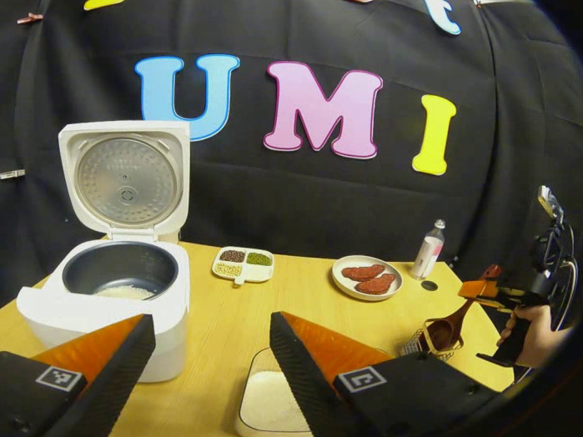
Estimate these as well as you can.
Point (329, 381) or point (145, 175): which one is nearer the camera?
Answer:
point (329, 381)
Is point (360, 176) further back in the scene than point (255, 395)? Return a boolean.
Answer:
true
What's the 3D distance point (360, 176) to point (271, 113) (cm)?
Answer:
~32 centimetres
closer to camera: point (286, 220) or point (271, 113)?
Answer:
point (271, 113)
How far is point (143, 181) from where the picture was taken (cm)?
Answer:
~40 centimetres
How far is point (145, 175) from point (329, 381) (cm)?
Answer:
~44 centimetres
